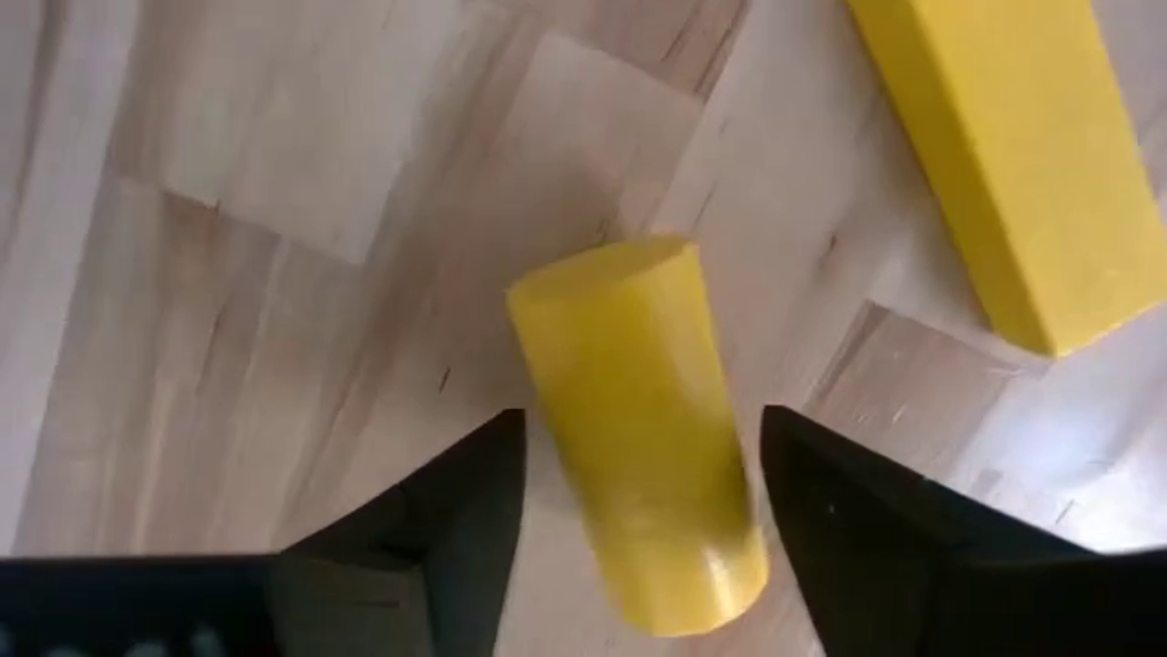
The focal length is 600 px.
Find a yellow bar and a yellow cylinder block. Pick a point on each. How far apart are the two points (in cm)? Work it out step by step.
Yellow bar: at (994, 166), depth ≈ 9.6 cm
Yellow cylinder block: at (639, 438), depth ≈ 8.5 cm
Gap across the image ≈ 7.3 cm
Depth gap = 9.6 − 8.5 = 1.1 cm
Total distance = √(gap across the image² + depth gap²) = √(7.3² + 1.1²) = 7.4 cm
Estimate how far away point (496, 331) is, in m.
0.112
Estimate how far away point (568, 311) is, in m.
0.081
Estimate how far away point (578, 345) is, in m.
0.082
